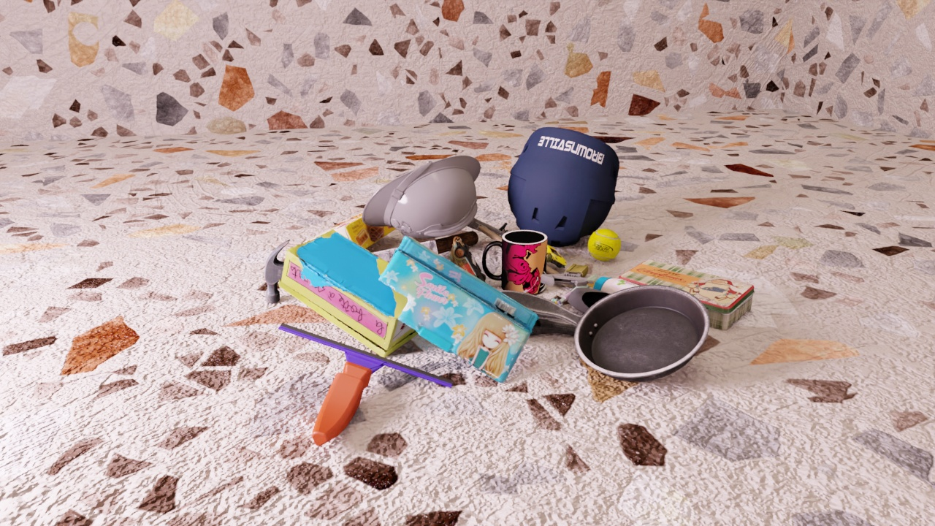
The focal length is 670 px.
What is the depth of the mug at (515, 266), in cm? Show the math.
Edge pixels: (482, 261), (545, 261)
True size: about 11.6 cm
Apparent size = 545 - 482 = 63 px
Distance = focal length * true size / apparent size = 670 * 11.6 / 63 = 123.4 cm
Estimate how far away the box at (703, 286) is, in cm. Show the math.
Edge pixels: (618, 276), (750, 308)
True size: about 23.4 cm
Apparent size = sqrt((750 - 618)^2 + (308 - 276)^2) = 136 px
Distance = focal length * true size / apparent size = 670 * 23.4 / 136 = 115.3 cm
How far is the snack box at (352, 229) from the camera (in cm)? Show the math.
Edge pixels: (321, 236), (393, 228)
True size: about 15.3 cm
Apparent size = sqrt((393 - 321)^2 + (236 - 228)^2) = 72 px
Distance = focal length * true size / apparent size = 670 * 15.3 / 72 = 142.4 cm
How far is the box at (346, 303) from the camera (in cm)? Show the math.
Edge pixels: (285, 260), (398, 348)
True size: about 22.6 cm
Apparent size = sqrt((398 - 285)^2 + (348 - 260)^2) = 143 px
Distance = focal length * true size / apparent size = 670 * 22.6 / 143 = 105.9 cm
